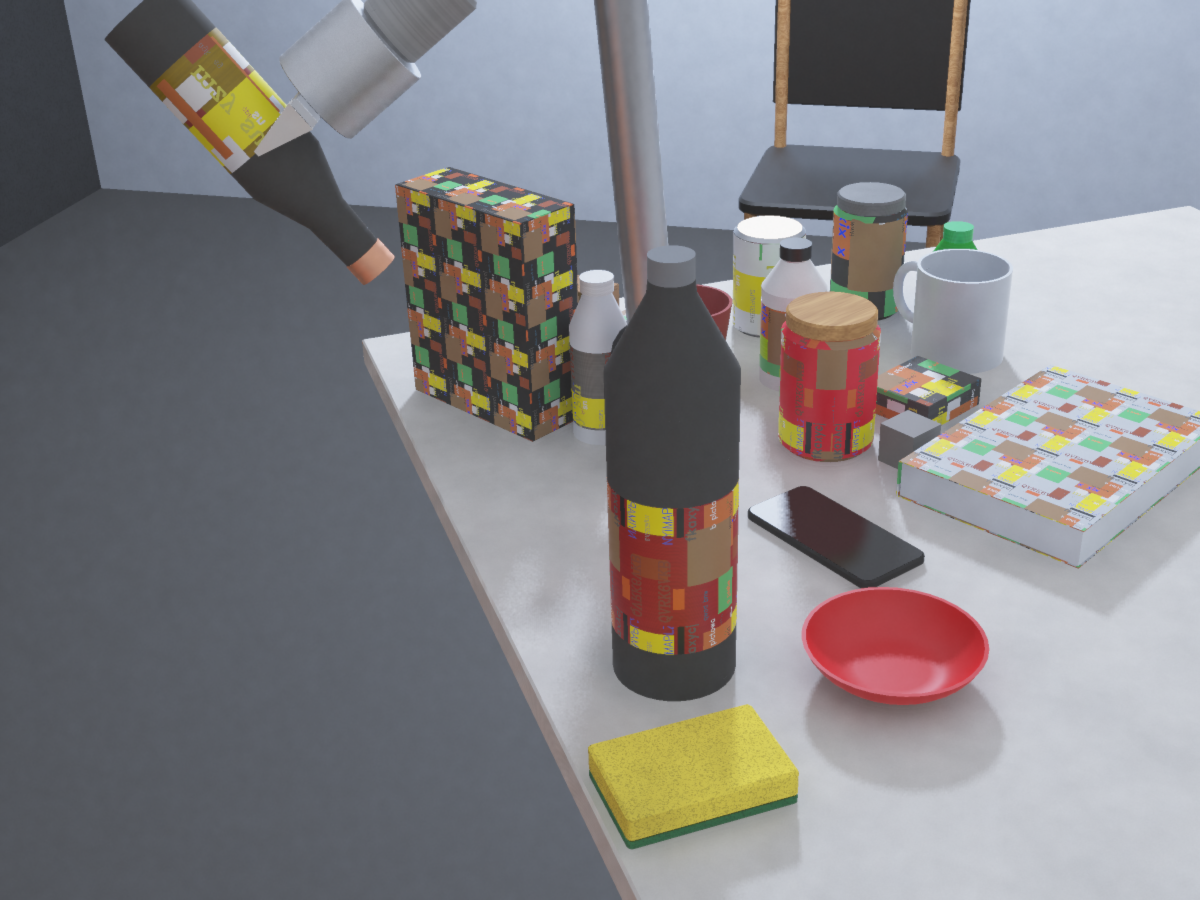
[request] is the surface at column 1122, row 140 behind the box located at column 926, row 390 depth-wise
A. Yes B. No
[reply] A
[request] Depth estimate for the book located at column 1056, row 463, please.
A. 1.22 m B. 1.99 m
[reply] A
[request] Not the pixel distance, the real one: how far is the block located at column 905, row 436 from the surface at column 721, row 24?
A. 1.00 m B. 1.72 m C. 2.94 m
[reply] C
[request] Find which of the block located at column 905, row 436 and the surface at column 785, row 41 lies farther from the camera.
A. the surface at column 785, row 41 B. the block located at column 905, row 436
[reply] A
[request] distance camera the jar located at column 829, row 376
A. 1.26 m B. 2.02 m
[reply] A
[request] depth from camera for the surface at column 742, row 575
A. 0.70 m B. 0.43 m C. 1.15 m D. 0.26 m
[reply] C
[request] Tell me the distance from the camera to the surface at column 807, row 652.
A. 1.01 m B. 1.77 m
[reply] A
